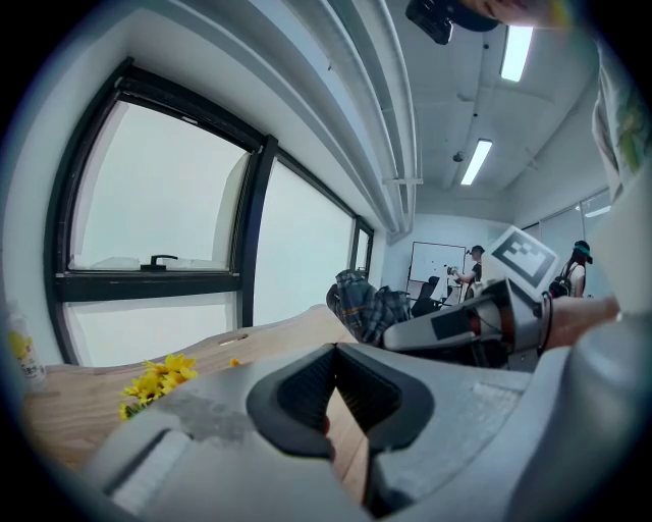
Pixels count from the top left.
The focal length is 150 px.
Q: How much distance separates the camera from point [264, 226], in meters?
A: It's roughly 0.938m from the lens.
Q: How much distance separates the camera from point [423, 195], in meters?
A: It's roughly 3.150m from the lens.
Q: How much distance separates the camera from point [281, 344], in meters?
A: It's roughly 0.518m from the lens.
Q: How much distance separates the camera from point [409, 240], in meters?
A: It's roughly 3.255m from the lens.
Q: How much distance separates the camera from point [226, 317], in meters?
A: It's roughly 0.767m from the lens.
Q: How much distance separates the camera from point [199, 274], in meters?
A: It's roughly 0.600m from the lens.
